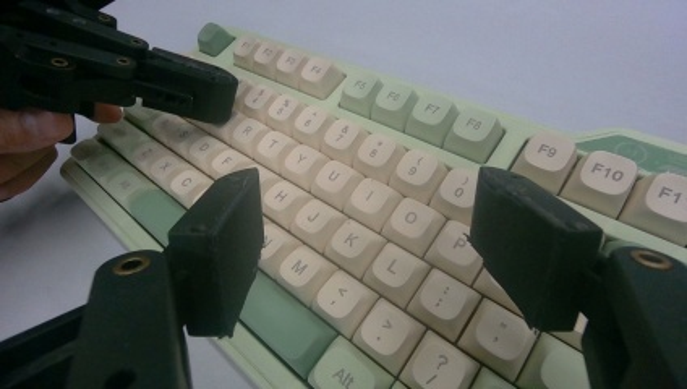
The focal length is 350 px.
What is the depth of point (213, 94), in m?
0.160
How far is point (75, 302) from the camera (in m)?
0.171
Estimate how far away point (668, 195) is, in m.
0.103
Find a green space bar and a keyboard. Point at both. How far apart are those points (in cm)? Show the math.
Green space bar: pixel (294, 333), depth ~ 11.4 cm
Keyboard: pixel (379, 310), depth ~ 11.0 cm
Difference in the image plane ~ 2.9 cm
Depth difference = 11.4 - 11.0 = 0.4 cm
Total distance = sqrt(difference in the image plane**2 + depth difference**2) = sqrt(2.9**2 + 0.4**2) = 2.9 cm
